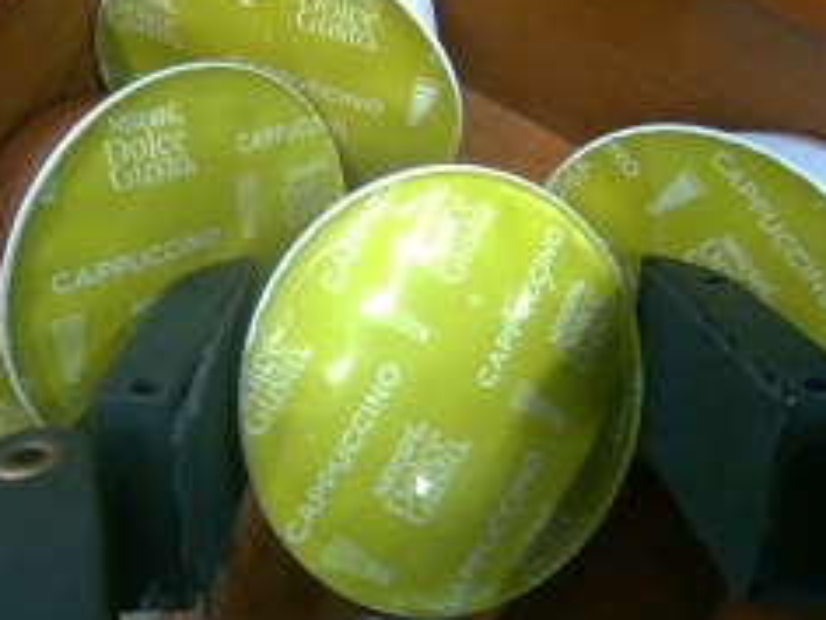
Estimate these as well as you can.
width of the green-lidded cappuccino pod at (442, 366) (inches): 2
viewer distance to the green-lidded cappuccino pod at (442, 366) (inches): 3
